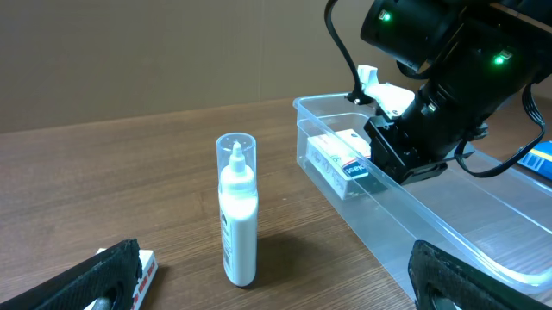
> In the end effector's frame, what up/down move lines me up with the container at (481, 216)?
Move the gripper 5.9 inches down.
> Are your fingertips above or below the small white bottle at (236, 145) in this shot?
In the shot, the fingertips are below the small white bottle at (236, 145).
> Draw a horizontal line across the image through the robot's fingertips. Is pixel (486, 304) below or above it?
In the image, pixel (486, 304) is below the robot's fingertips.
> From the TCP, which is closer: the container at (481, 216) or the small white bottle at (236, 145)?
The small white bottle is nearest.
